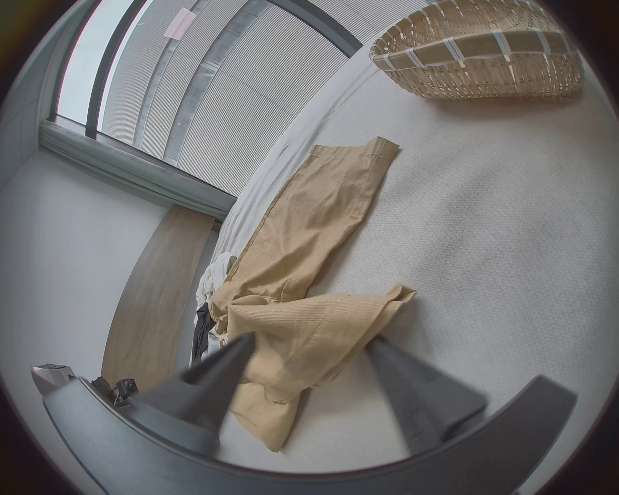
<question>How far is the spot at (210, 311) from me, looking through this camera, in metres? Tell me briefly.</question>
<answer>The depth of the spot at (210, 311) is 0.36 meters.</answer>
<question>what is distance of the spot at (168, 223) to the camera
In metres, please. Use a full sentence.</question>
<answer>The image puts the spot at (168, 223) at a depth of 1.03 meters.</answer>
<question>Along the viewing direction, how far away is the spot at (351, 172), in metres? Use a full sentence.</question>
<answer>Seen from the camera, the spot at (351, 172) lies at a depth of 0.17 meters.</answer>
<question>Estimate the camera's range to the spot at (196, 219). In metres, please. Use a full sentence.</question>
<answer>The camera is separated from the spot at (196, 219) by 1.21 meters.</answer>
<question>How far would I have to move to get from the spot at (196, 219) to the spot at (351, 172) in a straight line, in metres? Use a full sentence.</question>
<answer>The segment joining the spot at (196, 219) and the spot at (351, 172) has a length of 1.44 meters.</answer>
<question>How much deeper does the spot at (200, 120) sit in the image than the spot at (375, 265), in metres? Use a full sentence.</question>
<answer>Along the viewing axis, the spot at (200, 120) lies beyond the spot at (375, 265) by 0.72 meters.</answer>
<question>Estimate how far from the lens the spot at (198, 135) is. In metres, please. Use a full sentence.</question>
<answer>By my estimate, the spot at (198, 135) is 0.92 meters from the camera.</answer>
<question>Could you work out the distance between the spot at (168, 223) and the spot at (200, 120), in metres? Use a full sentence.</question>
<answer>As the crow flies, the spot at (168, 223) to the spot at (200, 120) is 0.78 meters.</answer>
